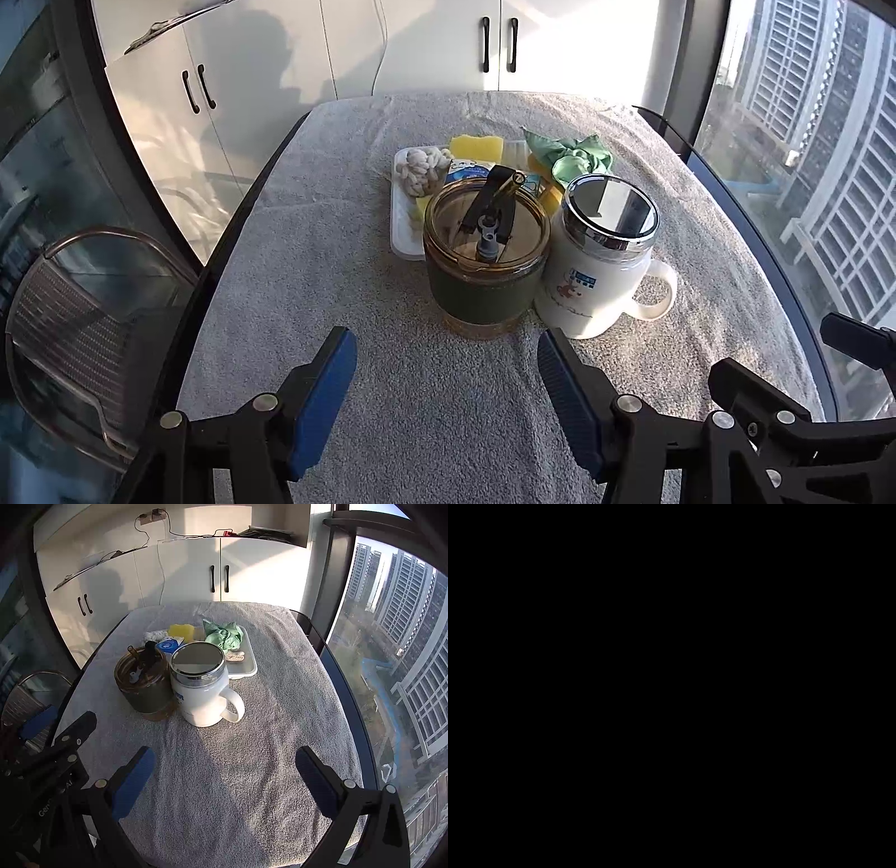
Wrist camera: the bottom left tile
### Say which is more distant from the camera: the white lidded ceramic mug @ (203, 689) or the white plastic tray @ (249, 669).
I think the white plastic tray.

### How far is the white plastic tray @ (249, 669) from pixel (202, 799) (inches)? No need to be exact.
The distance is about 10 inches.

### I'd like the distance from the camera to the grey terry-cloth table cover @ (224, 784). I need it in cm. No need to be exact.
About 23 centimetres from the camera.

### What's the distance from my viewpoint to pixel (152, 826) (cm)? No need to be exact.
Roughly 19 centimetres.

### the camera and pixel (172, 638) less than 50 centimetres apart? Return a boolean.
true

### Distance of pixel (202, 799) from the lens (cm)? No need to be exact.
22 centimetres or so.

